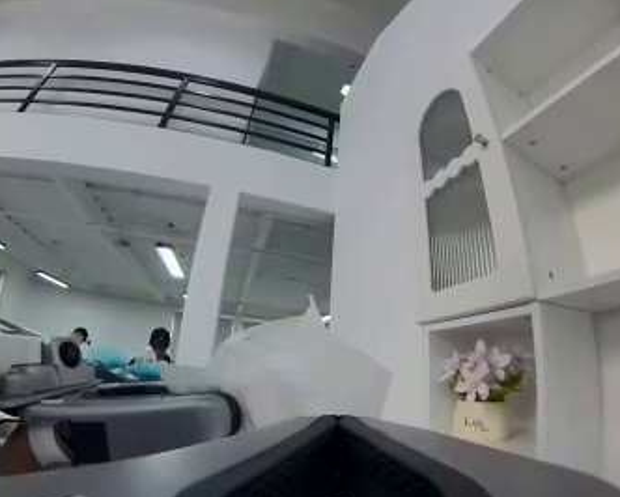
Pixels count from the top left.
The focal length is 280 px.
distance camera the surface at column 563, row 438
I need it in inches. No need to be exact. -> Maybe 11 in.
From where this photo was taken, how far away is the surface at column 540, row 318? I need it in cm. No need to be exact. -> Close to 33 cm.
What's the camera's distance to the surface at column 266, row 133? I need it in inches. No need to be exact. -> Maybe 104 in.
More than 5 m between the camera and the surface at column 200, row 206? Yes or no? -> No
